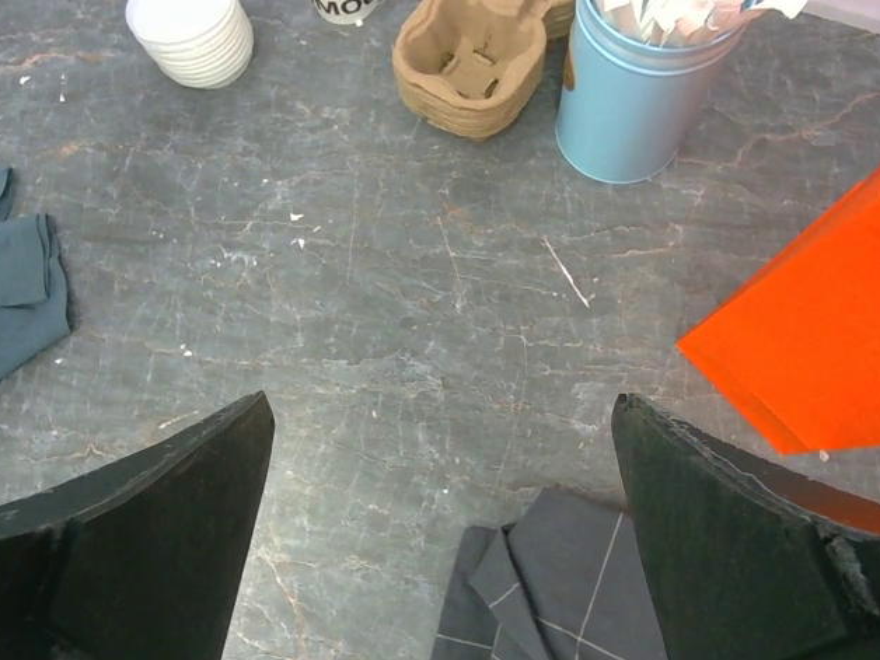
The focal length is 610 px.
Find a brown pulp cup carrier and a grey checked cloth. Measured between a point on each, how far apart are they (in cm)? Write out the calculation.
Brown pulp cup carrier: pixel (468, 52), depth ≈ 50.2 cm
Grey checked cloth: pixel (547, 608), depth ≈ 37.8 cm
Gap in the image plane ≈ 41.0 cm
Depth gap = 50.2 - 37.8 = 12.4 cm
Straight-line distance = sqrt(gap in the image plane^2 + depth gap^2) = sqrt(41.0^2 + 12.4^2) = 42.8 cm
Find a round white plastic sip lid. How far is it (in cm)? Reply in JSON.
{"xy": [159, 28], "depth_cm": 51.5}
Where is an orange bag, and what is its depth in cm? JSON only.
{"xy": [872, 346], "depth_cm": 28.6}
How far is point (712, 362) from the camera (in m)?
0.434
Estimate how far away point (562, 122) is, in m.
0.488
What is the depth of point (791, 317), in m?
0.324
